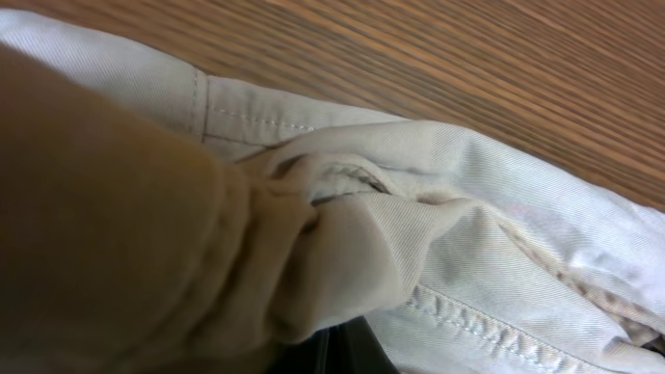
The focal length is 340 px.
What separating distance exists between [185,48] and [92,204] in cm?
5.1

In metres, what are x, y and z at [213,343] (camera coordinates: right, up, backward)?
(-0.032, -0.041, -0.089)

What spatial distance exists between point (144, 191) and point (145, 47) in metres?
0.04

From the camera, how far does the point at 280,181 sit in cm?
10.2

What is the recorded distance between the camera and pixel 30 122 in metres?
0.08

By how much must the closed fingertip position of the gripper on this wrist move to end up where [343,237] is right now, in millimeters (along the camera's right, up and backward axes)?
(4, 19, -3)

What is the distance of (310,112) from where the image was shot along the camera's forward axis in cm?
10.7

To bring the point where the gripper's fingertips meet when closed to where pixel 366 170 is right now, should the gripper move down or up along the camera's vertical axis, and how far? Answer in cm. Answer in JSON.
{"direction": "up", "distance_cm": 3.9}

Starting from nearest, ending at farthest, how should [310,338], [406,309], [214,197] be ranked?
[310,338], [214,197], [406,309]

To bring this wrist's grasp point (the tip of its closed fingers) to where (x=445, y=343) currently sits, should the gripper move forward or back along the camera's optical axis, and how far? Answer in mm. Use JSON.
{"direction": "forward", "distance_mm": 20}

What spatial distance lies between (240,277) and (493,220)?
0.283ft

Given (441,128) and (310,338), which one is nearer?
(310,338)

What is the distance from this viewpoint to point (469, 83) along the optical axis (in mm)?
126

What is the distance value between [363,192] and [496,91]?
0.225ft

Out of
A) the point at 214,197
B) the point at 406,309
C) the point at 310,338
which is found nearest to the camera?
the point at 310,338

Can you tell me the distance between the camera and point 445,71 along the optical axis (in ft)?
0.41

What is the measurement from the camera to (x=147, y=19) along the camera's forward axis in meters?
0.10

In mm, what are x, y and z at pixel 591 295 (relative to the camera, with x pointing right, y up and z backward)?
(103, -43, -133)

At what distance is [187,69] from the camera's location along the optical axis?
0.10m

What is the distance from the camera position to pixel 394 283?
0.337ft

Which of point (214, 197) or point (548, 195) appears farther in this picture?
point (548, 195)

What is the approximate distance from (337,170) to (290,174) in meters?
0.01

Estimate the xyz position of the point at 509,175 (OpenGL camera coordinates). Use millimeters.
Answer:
(63, 5, -121)

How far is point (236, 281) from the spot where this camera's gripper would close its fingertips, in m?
0.03

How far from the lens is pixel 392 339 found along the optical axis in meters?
0.11

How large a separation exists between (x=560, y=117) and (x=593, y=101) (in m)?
0.02
